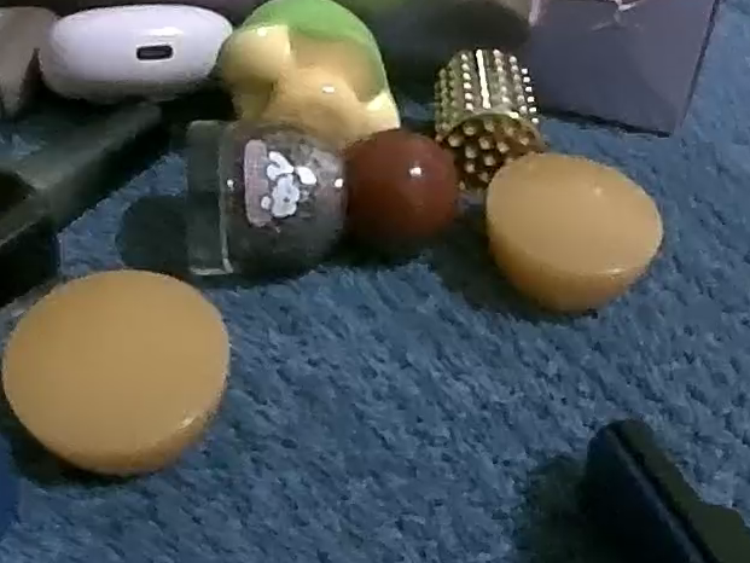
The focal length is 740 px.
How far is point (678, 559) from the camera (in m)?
0.08
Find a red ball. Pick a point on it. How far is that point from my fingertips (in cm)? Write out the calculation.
Where the fingertips would meet: at (305, 427), depth: about 12.9 cm
Red ball: at (403, 189), depth: about 14.6 cm
Forward = object depth - fingertip depth = 14.6 - 12.9 = 1.7 cm
Right of the fingertips: about 2.0 cm
Down from the fingertips: about -4.3 cm
Distance = sqrt(forward^2 + right^2 + down^2) = sqrt(1.7^2 + 2.0^2 + (-4.3)^2) = 5.0 cm
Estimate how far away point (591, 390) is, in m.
0.13
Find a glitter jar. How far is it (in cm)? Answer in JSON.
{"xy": [275, 198], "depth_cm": 13.7}
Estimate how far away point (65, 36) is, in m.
0.18
